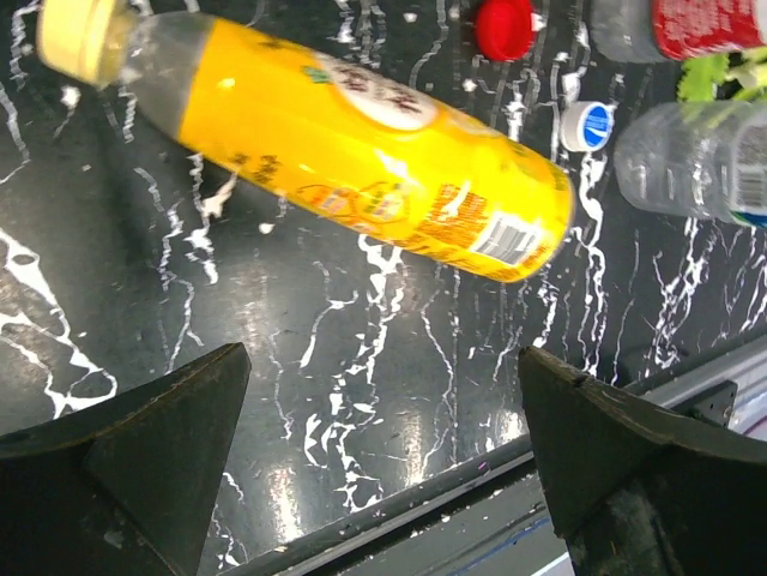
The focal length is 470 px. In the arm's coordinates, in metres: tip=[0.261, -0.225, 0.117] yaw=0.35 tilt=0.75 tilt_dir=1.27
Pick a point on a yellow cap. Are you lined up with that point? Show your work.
Yellow cap: pixel (73, 27)
Where the gripper would land if lowered straight down: (279, 278)
Offset right in the picture ≈ -0.072 m
Offset up in the picture ≈ 0.098 m
Picture right, in the arm's axes = (cos(yaw), sin(yaw)) = (cos(0.35), sin(0.35)) = (0.939, 0.343)
Picture up, in the arm's axes = (-sin(yaw), cos(yaw)) = (-0.343, 0.939)
Move = offset right * picture right + offset up * picture up = -0.072 * (0.939, 0.343) + 0.098 * (-0.343, 0.939) = (-0.101, 0.067) m
Goal = tip + move = (0.261, -0.225) + (-0.101, 0.067) = (0.160, -0.158) m
Distance to move = sqrt((-0.101)^2 + 0.067^2) = 0.121 m
Lined up (within 0.02 m)? 0.121 >= 0.02, so no
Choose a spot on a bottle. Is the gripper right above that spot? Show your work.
Bottle: pixel (342, 141)
Where the gripper would land if lowered straight down: (279, 278)
Offset right in the picture ≈ 0.009 m
Offset up in the picture ≈ 0.065 m
Picture right, in the arm's axes = (cos(yaw), sin(yaw)) = (cos(0.35), sin(0.35)) = (0.939, 0.343)
Picture up, in the arm's axes = (-sin(yaw), cos(yaw)) = (-0.343, 0.939)
Move = offset right * picture right + offset up * picture up = 0.009 * (0.939, 0.343) + 0.065 * (-0.343, 0.939) = (-0.014, 0.064) m
Goal = tip + move = (0.261, -0.225) + (-0.014, 0.064) = (0.247, -0.161) m
Distance to move = sqrt((-0.014)^2 + 0.064^2) = 0.066 m
Lined up (within 0.02 m)? 0.066 >= 0.02, so no
